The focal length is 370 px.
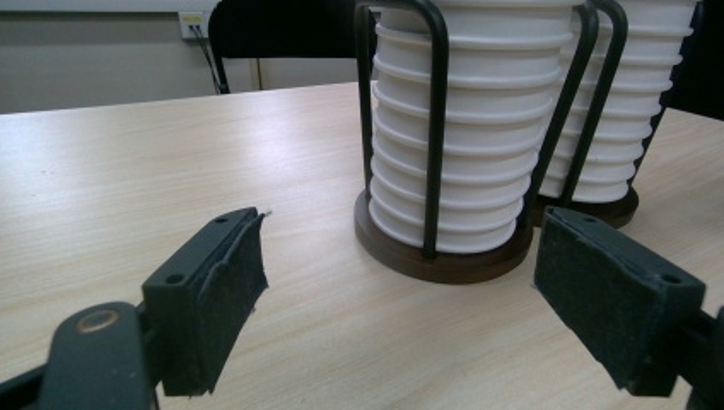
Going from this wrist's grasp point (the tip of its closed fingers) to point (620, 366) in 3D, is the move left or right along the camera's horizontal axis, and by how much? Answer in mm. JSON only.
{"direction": "right", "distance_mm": 40}

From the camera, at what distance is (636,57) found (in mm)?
190

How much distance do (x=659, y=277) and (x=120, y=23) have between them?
158.2 cm

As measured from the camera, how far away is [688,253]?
8.63 inches

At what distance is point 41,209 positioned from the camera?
0.239 m

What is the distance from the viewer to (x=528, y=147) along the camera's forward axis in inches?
6.72

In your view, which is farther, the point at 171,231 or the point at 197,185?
the point at 197,185

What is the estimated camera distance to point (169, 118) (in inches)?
15.70

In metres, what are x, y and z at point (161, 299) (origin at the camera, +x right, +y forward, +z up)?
(-0.034, 0.062, -0.016)

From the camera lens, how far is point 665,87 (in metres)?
0.204

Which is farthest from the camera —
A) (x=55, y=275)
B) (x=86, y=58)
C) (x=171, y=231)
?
(x=86, y=58)

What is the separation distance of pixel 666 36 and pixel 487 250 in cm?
14.1

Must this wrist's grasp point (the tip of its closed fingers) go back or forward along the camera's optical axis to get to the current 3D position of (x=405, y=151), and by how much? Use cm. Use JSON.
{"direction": "forward", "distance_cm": 6.3}

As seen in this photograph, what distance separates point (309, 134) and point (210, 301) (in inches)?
12.39

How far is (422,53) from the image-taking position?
0.492ft

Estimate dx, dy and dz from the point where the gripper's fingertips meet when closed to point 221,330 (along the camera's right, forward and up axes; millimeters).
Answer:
(-37, -42, -17)

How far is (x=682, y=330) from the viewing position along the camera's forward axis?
0.208ft

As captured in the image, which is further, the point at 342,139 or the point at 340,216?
the point at 342,139

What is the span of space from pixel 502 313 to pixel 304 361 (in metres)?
0.095

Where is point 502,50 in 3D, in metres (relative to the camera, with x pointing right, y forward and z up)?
(0.053, 0.140, 0.059)

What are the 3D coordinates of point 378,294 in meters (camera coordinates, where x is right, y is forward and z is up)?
(0.008, 0.185, -0.045)

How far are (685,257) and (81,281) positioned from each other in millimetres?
334

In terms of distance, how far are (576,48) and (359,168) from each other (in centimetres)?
17.3

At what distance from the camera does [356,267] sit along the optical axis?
20.2 cm

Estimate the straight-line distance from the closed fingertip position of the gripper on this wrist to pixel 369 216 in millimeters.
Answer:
108

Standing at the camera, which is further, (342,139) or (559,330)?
(342,139)

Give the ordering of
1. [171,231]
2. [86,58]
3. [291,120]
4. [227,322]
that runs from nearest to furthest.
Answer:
[227,322] → [171,231] → [291,120] → [86,58]
